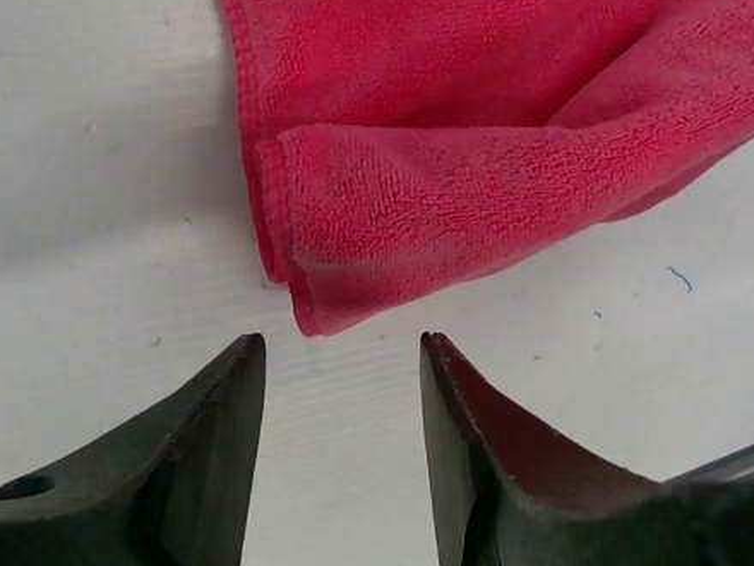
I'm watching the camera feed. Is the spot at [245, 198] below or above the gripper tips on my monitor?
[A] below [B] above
[B] above
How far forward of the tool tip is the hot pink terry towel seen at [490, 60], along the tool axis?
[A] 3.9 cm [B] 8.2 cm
[B] 8.2 cm
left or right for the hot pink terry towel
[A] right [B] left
[A] right
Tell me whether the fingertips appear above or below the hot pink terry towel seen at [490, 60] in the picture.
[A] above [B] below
[B] below
